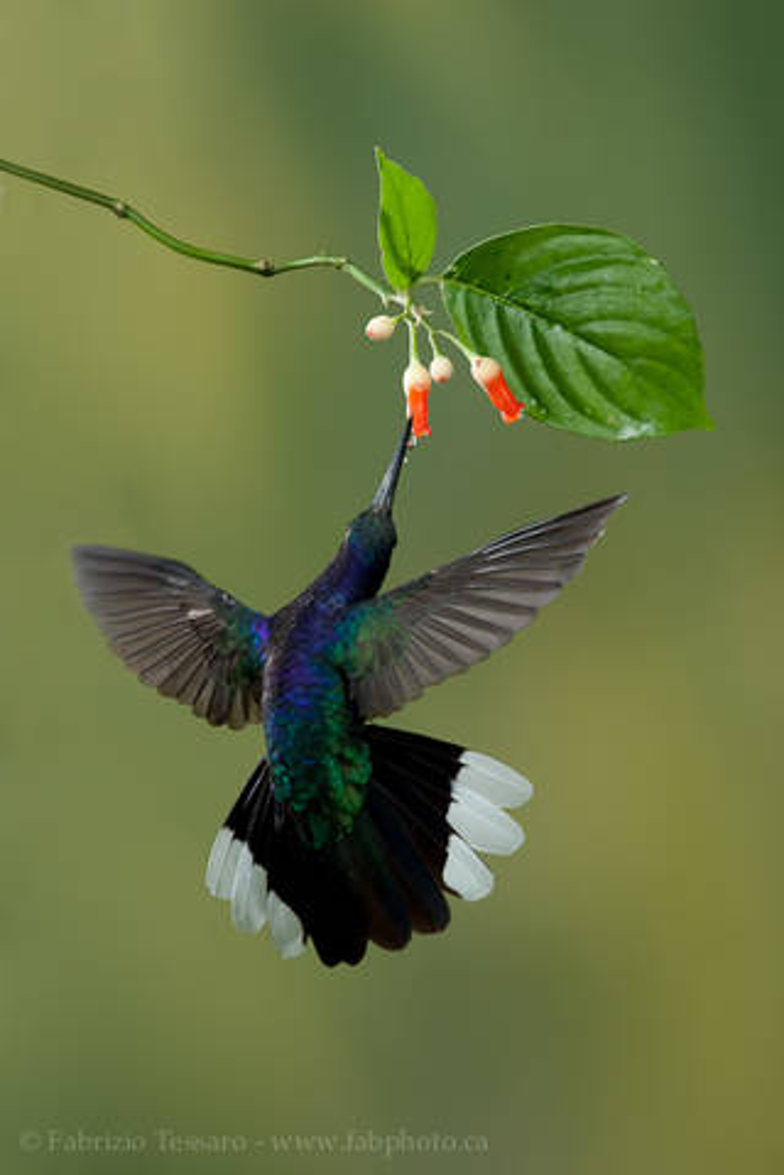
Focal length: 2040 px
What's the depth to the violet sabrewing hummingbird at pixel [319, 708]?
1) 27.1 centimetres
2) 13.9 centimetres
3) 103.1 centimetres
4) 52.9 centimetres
4)
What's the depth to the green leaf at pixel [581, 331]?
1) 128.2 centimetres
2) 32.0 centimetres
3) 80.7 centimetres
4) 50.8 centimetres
4)
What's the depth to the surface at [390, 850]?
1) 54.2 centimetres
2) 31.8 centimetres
1)
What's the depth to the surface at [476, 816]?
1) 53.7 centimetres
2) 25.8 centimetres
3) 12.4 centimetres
1)
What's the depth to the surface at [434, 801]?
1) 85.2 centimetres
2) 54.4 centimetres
2)
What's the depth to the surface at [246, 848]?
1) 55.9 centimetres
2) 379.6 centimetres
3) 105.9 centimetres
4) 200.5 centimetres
1)
